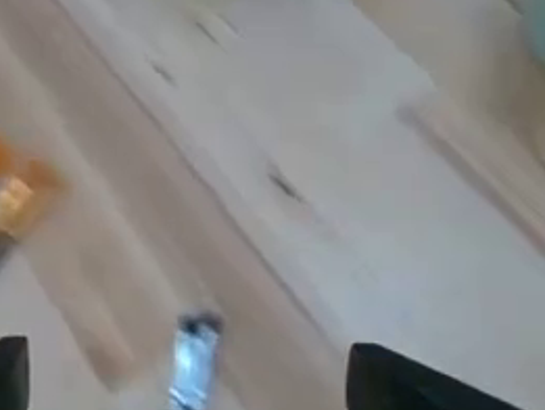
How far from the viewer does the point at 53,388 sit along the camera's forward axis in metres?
0.250

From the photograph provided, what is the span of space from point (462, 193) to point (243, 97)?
95mm

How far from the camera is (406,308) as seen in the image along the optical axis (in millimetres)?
259

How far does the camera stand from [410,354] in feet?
0.828

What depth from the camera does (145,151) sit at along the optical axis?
0.949ft

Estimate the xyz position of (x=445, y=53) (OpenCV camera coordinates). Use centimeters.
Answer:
(6.7, -6.0, 30.0)

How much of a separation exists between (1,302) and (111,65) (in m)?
0.118

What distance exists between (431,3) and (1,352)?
262 mm

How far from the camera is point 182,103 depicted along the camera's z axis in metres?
0.298

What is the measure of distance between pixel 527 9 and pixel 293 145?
0.340 feet

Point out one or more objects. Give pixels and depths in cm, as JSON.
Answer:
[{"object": "silver ferrule", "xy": [180, 406], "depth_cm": 24.6}]

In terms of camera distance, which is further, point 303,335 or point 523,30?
point 523,30

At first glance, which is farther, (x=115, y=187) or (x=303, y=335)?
(x=115, y=187)

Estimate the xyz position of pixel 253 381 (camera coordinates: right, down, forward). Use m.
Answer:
(-0.007, 0.064, 0.249)

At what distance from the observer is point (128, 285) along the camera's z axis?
26.6 centimetres

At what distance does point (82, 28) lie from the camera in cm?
31.8

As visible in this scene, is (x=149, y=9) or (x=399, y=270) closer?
(x=399, y=270)

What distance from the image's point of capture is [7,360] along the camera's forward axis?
0.089m
